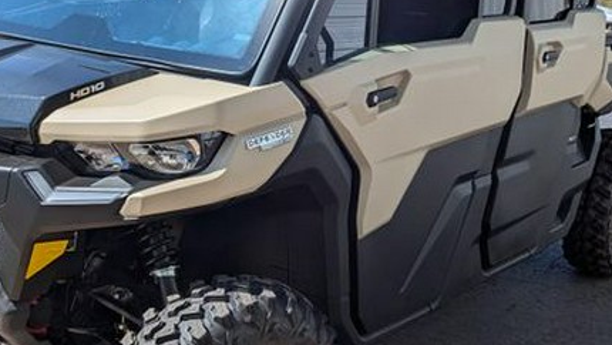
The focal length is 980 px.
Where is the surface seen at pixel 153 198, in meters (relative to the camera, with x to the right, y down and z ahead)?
(-0.41, 0.07, 2.66)

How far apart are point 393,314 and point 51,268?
1370mm

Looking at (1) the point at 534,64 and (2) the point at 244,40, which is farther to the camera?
(1) the point at 534,64

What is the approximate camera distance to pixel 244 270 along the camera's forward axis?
3300mm

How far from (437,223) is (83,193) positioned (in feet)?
5.01

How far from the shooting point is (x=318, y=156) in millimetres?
3040

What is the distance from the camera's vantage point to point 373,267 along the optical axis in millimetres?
3457

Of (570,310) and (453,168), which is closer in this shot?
(453,168)

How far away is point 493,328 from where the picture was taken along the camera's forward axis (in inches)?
189

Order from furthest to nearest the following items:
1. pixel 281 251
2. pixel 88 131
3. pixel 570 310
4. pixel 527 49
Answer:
pixel 570 310 > pixel 527 49 > pixel 281 251 > pixel 88 131

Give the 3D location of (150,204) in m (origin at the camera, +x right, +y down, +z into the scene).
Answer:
(-0.42, 0.09, 2.66)

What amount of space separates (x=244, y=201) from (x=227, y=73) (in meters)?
0.44

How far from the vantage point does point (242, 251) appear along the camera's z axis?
327 cm

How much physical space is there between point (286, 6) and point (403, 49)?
1.93 feet

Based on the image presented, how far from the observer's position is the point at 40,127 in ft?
9.05

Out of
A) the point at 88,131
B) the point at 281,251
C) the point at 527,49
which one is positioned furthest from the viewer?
the point at 527,49

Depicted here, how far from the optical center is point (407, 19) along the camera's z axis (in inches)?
156

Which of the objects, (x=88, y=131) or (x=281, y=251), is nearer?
(x=88, y=131)

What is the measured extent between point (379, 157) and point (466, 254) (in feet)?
3.07

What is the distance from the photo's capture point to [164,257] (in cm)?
304

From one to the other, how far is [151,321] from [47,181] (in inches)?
19.8

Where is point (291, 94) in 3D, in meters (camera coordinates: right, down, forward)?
(-0.04, -0.23, 2.91)

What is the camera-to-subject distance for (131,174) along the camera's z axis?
9.04ft
